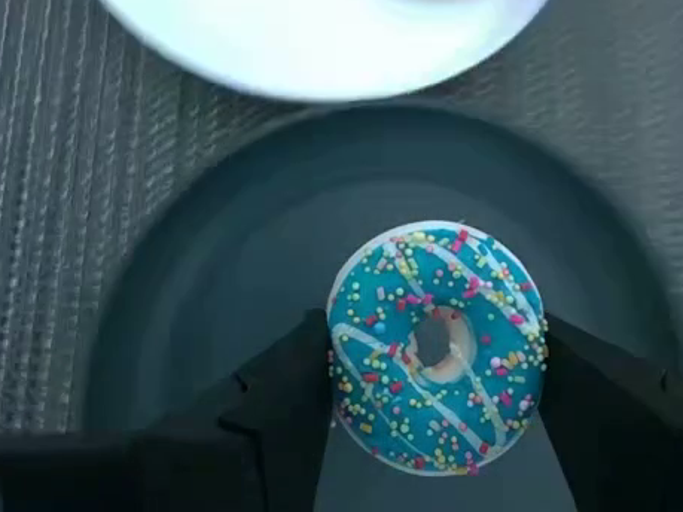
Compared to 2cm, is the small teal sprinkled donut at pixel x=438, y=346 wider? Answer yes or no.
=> Yes.
